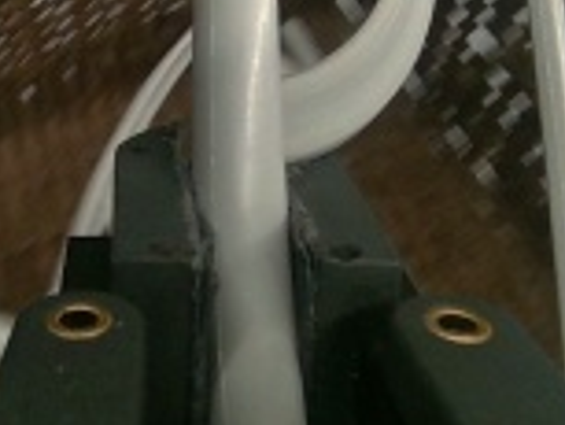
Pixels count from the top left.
> Tell me how far into the scene the point at (x=448, y=49) sits, measured from the camera.
a. 53.7 cm
b. 32.0 cm
b
> Tell me how far into the scene the point at (x=371, y=360) sits, measured from the camera.
a. 17.7 cm
b. 8.2 cm
b
> Tell me how far into the scene the point at (x=289, y=264) sits, measured from the camera.
a. 9.1 cm
b. 4.8 cm
c. 17.3 cm
a
